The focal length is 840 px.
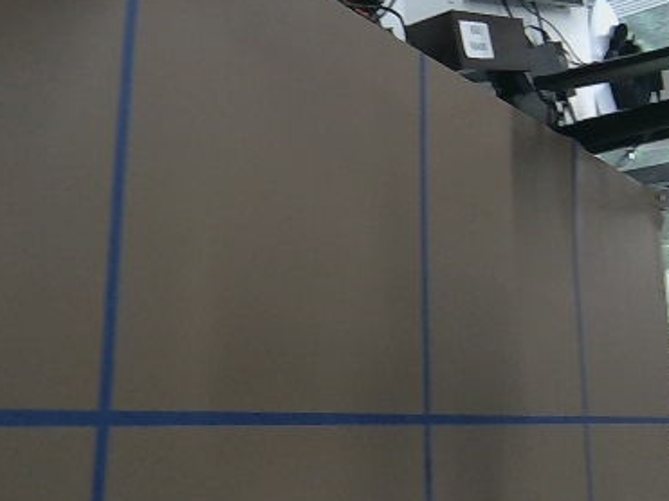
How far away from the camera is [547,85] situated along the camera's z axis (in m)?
1.08

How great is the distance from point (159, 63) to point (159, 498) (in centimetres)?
30.9

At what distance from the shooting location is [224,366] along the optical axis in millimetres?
630

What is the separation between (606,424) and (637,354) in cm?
18.7

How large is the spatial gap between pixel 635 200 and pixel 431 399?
0.75 m

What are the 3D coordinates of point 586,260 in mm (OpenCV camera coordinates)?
(364, 14, 1232)

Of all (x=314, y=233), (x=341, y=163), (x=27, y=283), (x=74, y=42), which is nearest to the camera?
(x=27, y=283)

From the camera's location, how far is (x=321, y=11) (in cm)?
78.5

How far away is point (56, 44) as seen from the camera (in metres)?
0.54

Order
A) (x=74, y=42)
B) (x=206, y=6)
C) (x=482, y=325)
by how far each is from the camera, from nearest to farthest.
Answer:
(x=74, y=42) → (x=206, y=6) → (x=482, y=325)

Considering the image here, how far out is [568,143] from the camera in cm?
123.2

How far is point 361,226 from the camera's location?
2.604 feet

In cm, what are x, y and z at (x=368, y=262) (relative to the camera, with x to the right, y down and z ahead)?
(3.2, 1.1, 79.7)

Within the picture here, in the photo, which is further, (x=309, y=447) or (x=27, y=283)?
(x=309, y=447)

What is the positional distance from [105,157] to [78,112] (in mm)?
35

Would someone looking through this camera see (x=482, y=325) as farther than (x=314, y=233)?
Yes

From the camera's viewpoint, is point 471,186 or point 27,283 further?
point 471,186

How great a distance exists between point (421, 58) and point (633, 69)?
0.961ft

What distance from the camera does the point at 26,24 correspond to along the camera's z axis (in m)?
0.52

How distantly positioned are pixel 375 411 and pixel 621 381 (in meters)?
0.64

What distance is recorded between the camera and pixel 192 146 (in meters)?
0.63

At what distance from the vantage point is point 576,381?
114.7 centimetres

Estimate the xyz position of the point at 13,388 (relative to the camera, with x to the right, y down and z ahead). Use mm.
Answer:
(-190, 82, 490)
